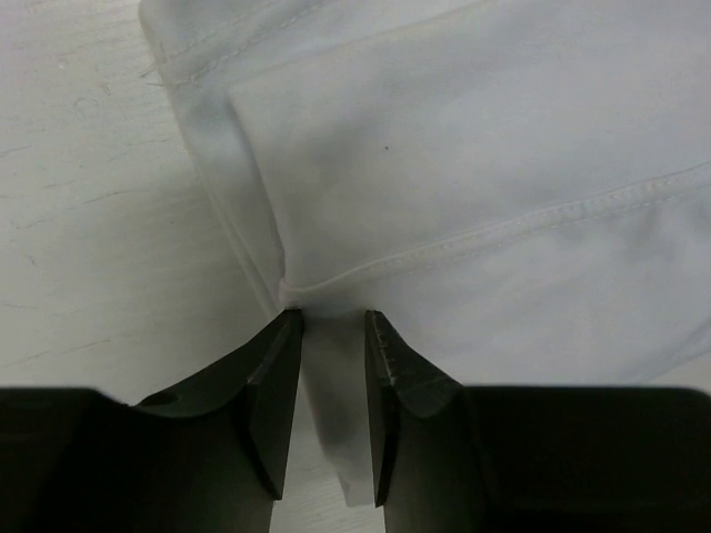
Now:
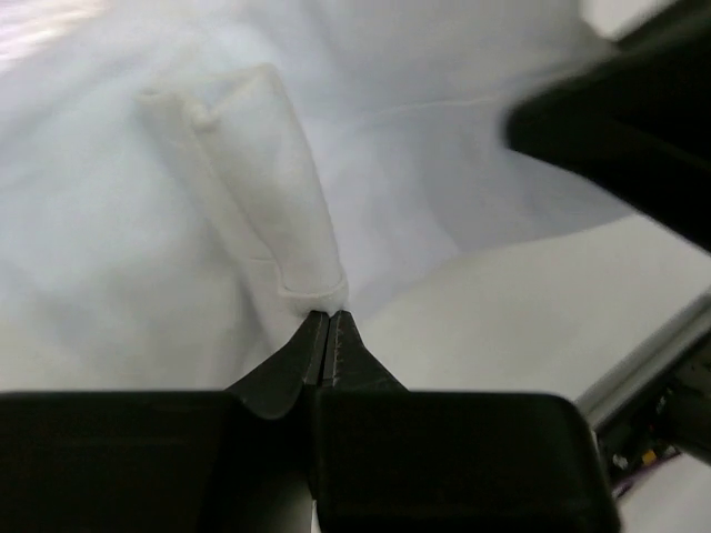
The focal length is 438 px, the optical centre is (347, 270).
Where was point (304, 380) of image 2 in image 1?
on the gripper
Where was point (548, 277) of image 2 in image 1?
out of view
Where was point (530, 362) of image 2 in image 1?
out of view
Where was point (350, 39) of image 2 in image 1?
out of view
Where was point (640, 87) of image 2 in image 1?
moved
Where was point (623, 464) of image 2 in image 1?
out of view
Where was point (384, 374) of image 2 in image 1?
on the gripper
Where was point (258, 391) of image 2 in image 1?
on the gripper
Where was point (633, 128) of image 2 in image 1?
moved
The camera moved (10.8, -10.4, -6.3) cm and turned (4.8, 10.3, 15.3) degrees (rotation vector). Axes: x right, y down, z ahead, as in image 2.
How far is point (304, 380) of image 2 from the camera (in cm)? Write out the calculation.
In image 1: it moves with the camera, so can't triangulate
Estimated depth: about 8.6 cm
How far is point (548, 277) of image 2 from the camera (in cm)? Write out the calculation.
In image 1: out of view, so can't triangulate
Estimated depth: about 32.4 cm
